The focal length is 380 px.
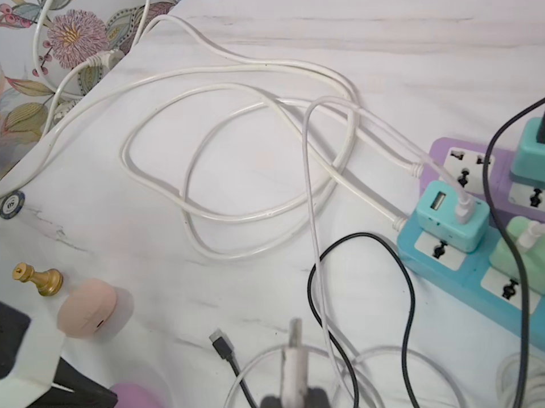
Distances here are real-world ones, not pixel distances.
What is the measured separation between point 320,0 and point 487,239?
355 mm

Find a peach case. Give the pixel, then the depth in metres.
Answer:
(88, 308), 0.382 metres

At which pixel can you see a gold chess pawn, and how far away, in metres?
(37, 280), 0.419 metres

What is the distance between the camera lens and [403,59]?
1.316 ft

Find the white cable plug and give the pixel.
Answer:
(293, 357)

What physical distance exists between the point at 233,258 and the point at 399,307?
0.515 feet

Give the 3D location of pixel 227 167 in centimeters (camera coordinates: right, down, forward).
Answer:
(-4.9, -3.8, 42.1)

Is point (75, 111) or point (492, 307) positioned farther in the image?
point (75, 111)

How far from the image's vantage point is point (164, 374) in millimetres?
345

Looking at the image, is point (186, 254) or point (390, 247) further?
point (186, 254)

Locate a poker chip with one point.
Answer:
(12, 201)

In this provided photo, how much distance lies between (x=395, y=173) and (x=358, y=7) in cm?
22.2

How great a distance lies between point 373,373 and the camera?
0.939 feet

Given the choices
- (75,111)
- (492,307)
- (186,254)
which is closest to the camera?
(492,307)

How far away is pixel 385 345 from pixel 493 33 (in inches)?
11.96

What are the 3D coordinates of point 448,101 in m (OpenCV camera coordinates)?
(0.168, -0.091, 0.362)

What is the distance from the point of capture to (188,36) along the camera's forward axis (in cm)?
54.8

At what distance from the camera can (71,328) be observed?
1.247 ft

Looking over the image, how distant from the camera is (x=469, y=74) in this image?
366 millimetres

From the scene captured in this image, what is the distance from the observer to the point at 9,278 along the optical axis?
467mm

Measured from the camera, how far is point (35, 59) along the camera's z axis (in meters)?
0.577
